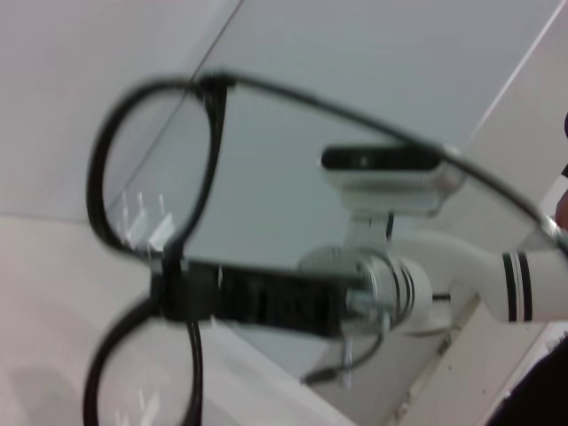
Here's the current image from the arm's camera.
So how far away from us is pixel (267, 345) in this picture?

30.2 inches.

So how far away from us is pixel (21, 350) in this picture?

15.8 inches.

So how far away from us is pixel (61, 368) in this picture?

16.2 inches.

